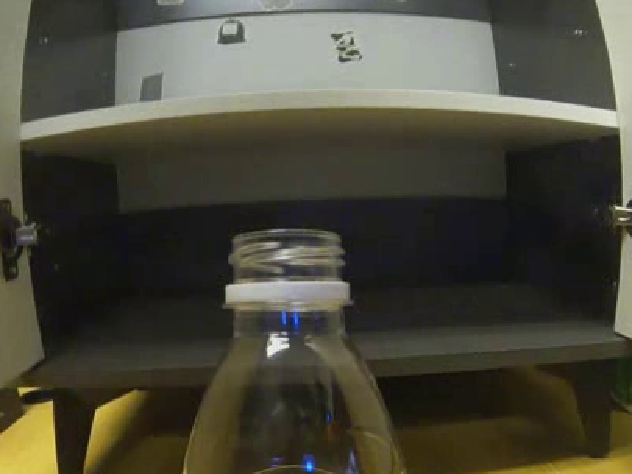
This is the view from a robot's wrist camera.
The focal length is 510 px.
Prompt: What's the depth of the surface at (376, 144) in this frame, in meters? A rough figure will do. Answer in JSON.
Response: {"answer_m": 0.54}

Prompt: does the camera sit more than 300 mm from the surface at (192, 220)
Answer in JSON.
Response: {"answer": true}

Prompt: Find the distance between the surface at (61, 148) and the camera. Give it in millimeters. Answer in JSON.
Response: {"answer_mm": 368}

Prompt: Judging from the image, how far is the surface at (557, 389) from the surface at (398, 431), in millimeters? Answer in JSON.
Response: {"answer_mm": 223}

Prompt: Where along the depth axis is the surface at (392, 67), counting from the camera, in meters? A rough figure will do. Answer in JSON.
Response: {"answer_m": 0.62}

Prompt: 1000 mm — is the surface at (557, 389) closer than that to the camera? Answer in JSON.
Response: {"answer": true}

